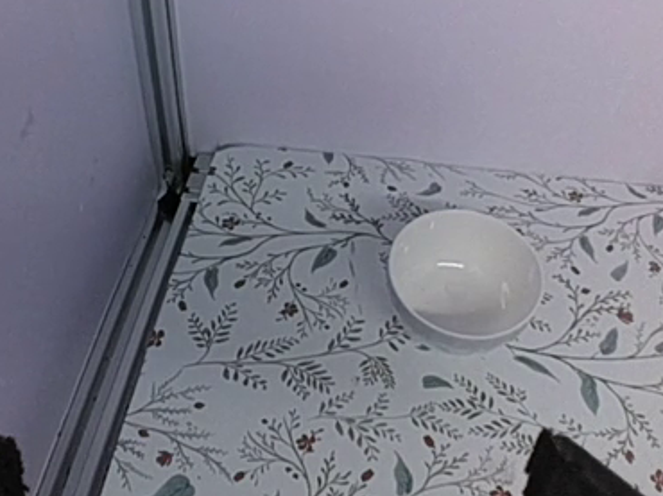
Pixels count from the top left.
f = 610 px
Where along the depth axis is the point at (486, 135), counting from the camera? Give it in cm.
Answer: 57.8 cm
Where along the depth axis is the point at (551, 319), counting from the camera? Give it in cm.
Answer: 48.7 cm
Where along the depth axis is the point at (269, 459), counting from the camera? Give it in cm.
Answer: 40.0 cm
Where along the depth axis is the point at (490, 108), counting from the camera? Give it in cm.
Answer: 55.6 cm
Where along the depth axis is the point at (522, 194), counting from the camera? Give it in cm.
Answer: 58.6 cm
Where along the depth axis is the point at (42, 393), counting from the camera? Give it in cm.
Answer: 40.5 cm
